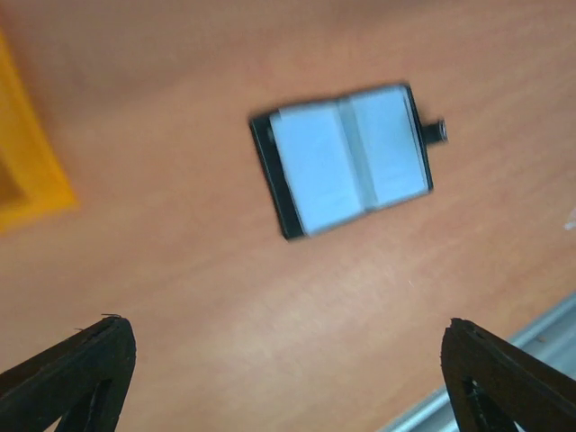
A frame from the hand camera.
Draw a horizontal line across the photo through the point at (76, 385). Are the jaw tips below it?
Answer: No.
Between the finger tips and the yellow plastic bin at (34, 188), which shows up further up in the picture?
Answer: The yellow plastic bin at (34, 188).
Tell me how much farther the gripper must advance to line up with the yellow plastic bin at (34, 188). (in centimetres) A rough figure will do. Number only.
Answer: 11
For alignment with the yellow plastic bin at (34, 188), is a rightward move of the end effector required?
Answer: No.
